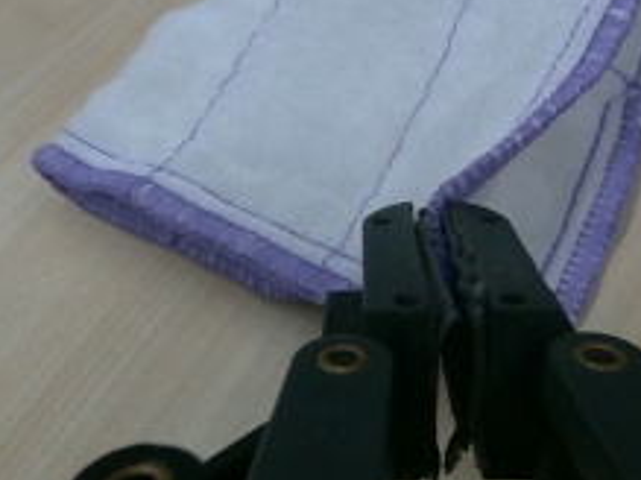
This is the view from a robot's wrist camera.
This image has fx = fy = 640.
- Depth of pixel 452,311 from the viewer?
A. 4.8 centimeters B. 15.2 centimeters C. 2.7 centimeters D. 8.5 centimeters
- D
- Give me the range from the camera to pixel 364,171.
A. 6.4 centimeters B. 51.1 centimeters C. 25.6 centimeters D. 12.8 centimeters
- D
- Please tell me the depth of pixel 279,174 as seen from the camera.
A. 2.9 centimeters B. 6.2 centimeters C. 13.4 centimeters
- C
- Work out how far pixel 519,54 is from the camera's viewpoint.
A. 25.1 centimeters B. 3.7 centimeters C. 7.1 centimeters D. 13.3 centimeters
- D
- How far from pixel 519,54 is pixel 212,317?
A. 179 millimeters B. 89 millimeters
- B
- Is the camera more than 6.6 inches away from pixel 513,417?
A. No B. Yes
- A
